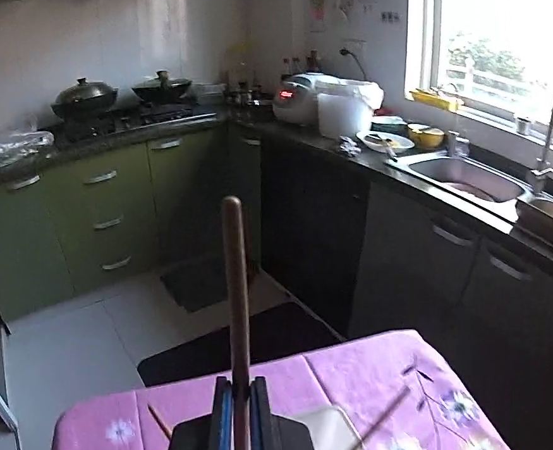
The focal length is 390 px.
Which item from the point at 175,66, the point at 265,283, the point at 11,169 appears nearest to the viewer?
the point at 11,169

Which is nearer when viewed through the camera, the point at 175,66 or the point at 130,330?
the point at 130,330

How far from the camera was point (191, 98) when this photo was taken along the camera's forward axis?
2.195m

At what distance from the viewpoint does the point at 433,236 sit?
3.403ft

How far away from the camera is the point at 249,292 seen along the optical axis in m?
1.855

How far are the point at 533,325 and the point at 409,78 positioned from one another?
1204 mm

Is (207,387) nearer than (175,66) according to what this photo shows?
Yes

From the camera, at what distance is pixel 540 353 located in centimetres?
79.0

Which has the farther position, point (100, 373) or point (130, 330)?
point (130, 330)

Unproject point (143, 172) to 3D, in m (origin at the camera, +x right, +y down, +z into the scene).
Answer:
(-0.598, -0.253, 1.695)

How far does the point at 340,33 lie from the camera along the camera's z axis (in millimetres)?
1807

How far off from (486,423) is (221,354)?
1.241 meters

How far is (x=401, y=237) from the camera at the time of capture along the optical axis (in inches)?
45.15

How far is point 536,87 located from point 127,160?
176.1 centimetres

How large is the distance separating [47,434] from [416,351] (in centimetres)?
131.9

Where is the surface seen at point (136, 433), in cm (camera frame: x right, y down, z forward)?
(-18.6, 27.5, 44.2)

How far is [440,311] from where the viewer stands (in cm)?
107.3

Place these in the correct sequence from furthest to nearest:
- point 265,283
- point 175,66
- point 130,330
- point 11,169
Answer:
1. point 175,66
2. point 265,283
3. point 130,330
4. point 11,169

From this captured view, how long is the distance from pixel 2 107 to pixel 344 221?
176.7 centimetres

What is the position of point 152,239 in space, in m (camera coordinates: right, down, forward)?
(-0.611, 0.062, 1.863)

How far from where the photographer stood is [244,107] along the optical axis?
1.985 meters

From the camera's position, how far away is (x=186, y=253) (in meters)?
2.011

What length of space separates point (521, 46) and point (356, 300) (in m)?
1.264
